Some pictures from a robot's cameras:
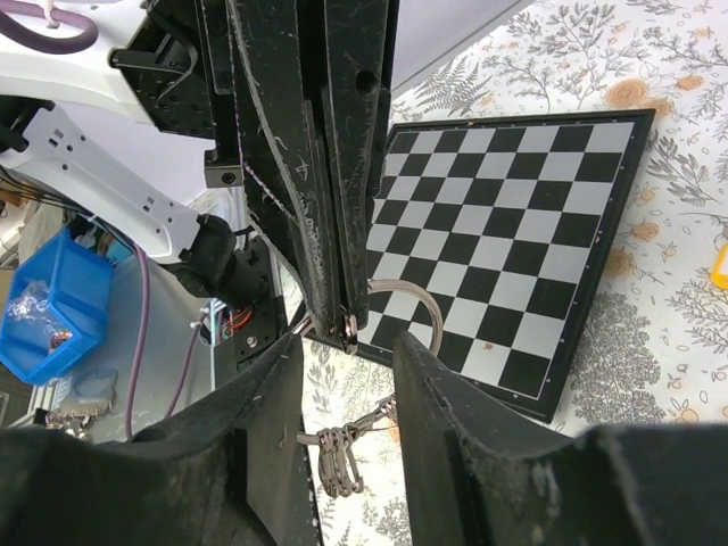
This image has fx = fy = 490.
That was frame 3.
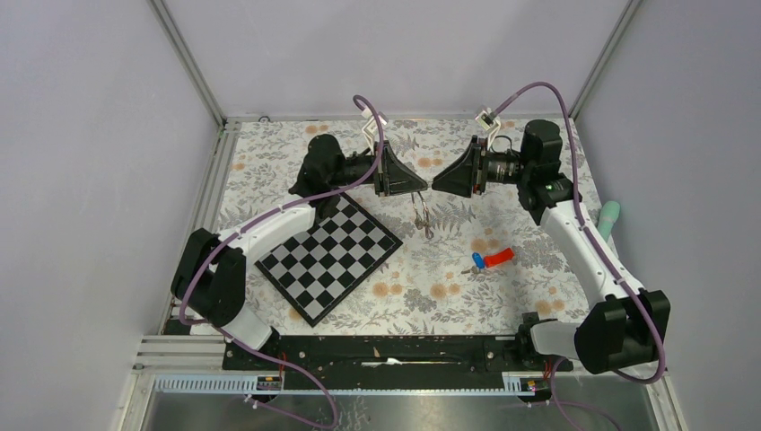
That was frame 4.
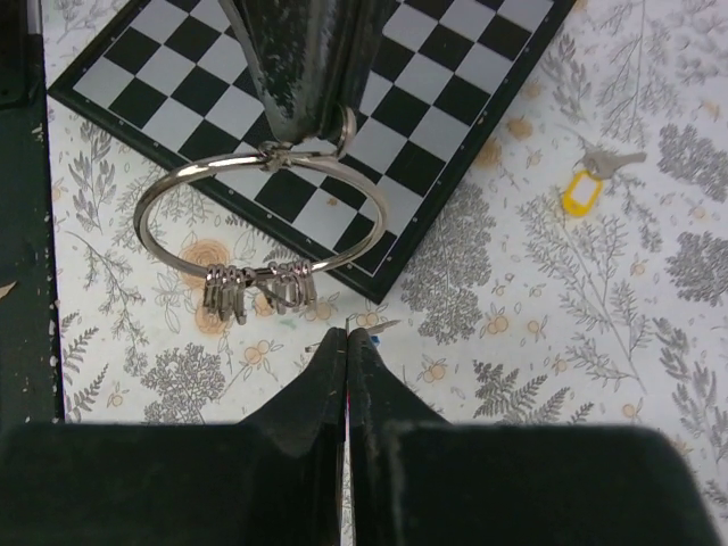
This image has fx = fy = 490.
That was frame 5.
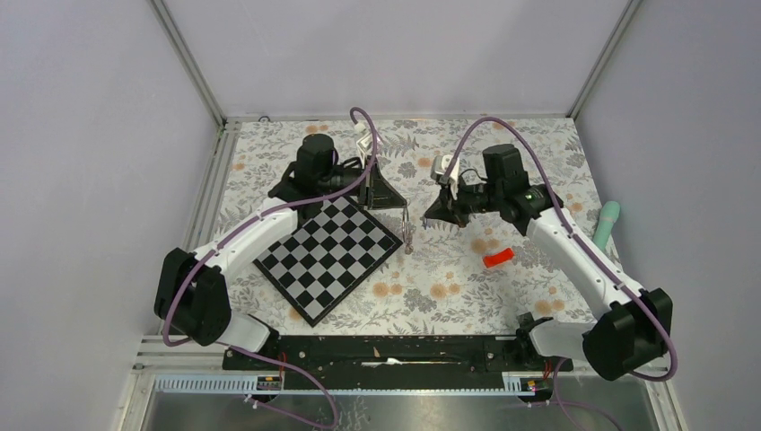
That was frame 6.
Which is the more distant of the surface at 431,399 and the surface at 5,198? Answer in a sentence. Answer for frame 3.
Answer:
Between the surface at 431,399 and the surface at 5,198, the object deeper in the scene is the surface at 5,198.
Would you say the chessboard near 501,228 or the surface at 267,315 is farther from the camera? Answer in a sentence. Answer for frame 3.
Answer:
Of the two, the chessboard near 501,228 and the surface at 267,315, the farther is the surface at 267,315.
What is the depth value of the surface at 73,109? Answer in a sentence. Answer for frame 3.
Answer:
The photo places the surface at 73,109 at a depth of 74.0 centimetres.
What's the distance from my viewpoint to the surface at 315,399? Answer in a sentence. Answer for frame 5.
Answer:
The surface at 315,399 appears at a camera distance of 9.0 centimetres.
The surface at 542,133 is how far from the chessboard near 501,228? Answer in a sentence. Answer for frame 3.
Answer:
The distance of the chessboard near 501,228 from the surface at 542,133 is about 12.1 centimetres.
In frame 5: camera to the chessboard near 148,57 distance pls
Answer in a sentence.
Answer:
From where the picture was taken, the chessboard near 148,57 is about 39.6 centimetres away.
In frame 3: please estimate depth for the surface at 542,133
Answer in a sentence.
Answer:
The photo places the surface at 542,133 at a depth of 53.0 centimetres.
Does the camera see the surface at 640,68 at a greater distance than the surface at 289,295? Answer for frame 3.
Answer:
no
